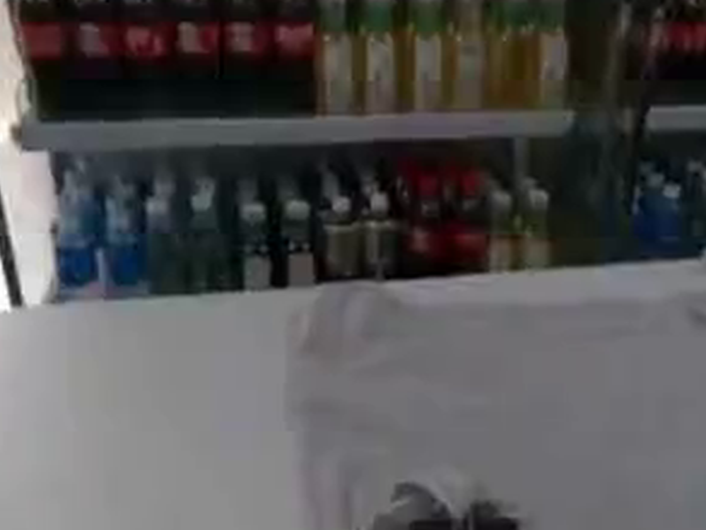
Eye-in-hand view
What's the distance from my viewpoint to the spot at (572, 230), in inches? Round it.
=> about 56 in
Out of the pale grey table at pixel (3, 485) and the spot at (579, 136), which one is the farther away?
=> the spot at (579, 136)
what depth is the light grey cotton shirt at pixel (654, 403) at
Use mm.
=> about 455 mm
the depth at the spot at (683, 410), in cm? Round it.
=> about 45 cm
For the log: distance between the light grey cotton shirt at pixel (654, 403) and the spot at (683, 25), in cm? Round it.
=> about 109 cm
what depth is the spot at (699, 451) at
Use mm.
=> about 413 mm
